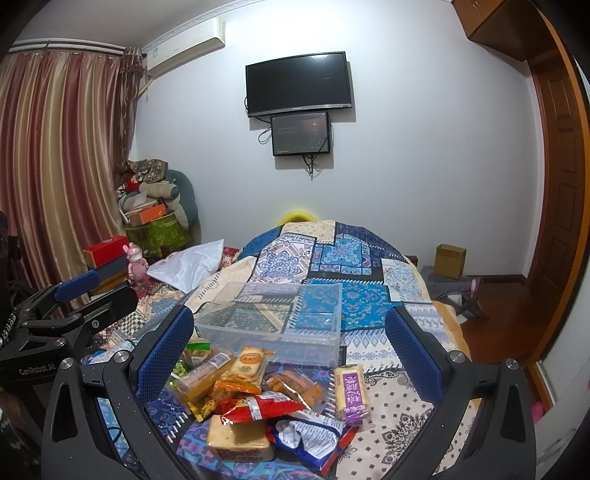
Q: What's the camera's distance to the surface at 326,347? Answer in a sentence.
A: From the lens, the surface at 326,347 is about 322 mm away.
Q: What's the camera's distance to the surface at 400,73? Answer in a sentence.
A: From the lens, the surface at 400,73 is about 1100 mm away.
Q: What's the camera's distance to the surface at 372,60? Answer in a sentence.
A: From the lens, the surface at 372,60 is about 1117 mm away.
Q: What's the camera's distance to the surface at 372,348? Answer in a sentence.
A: From the lens, the surface at 372,348 is about 368 mm away.
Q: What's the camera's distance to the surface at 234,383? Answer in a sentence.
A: From the lens, the surface at 234,383 is about 233 mm away.
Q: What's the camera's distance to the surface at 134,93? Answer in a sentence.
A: From the lens, the surface at 134,93 is about 1551 mm away.
